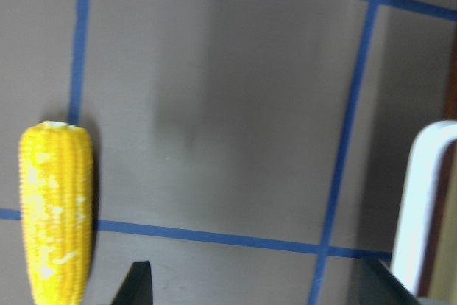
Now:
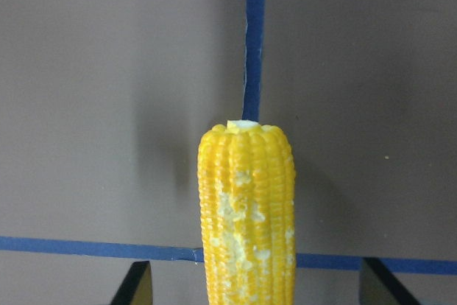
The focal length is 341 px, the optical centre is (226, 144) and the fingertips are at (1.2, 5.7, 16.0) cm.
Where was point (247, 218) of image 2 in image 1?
[47, 185]
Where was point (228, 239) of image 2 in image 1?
[33, 198]
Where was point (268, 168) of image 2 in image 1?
[63, 153]
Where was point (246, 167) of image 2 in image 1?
[46, 151]
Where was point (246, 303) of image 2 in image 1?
[44, 243]
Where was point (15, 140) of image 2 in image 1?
out of view
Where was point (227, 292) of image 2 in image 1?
[31, 236]
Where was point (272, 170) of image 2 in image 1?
[66, 155]
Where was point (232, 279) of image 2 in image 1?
[35, 226]
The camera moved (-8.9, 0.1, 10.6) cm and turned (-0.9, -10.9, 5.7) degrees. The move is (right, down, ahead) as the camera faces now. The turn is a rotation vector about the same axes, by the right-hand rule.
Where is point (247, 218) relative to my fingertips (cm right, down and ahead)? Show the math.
In image 1: (47, 185)
Lens distortion: small
With the camera's turn undone = (47, 185) rotated by (0.9, 10.9, -5.7) degrees = (127, 190)
Shift in x = 127 - 247 = -120 px
Pixels from centre = 127 - 226 = -99 px
Depth = (focal length × move right - pixels from centre × move ahead) / shift = (341 × (-8.9) - (-99) × 10.6) / (-120) = (-3034.9 - (-1049.4)) / (-120) = -1985.5 / (-120) = 16.5 cm
Right of the camera = (x - centre x) × depth / focal length = (247 - 226) × 16.5 / 341 = 1.0 cm
Down from the camera = (y - centre y) × depth / focal length = (218 - 144) × 16.5 / 341 = 3.6 cm
Offset = (right, down, depth) - fingertips = (1.0, 3.6, 16.5) - (1.2, 5.7, 16.0) = (-0.2, -2.1, 0.5) cm
Between the fingers? no
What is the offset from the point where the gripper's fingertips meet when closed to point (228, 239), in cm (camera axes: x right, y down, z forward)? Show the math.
In image 1: (33, 198)
Lens distortion: small
With the camera's turn undone = (33, 198) rotated by (0.9, 10.9, -5.7) degrees = (117, 203)
Shift in x = 117 - 228 = -111 px
Pixels from centre = 117 - 226 = -109 px
Depth = (focal length × move right - pixels from centre × move ahead) / shift = (341 × (-8.9) - (-109) × 10.6) / (-111) = (-3034.9 - (-1155.4)) / (-111) = -1879.5 / (-111) = 16.9 cm
Right of the camera = (x - centre x) × depth / focal length = (228 - 226) × 16.9 / 341 = 0.1 cm
Down from the camera = (y - centre y) × depth / focal length = (239 - 144) × 16.9 / 341 = 4.7 cm
Offset = (right, down, depth) - fingertips = (0.1, 4.7, 16.9) - (1.2, 5.7, 16.0) = (-1.1, -1.0, 0.9) cm
Between the fingers? maybe
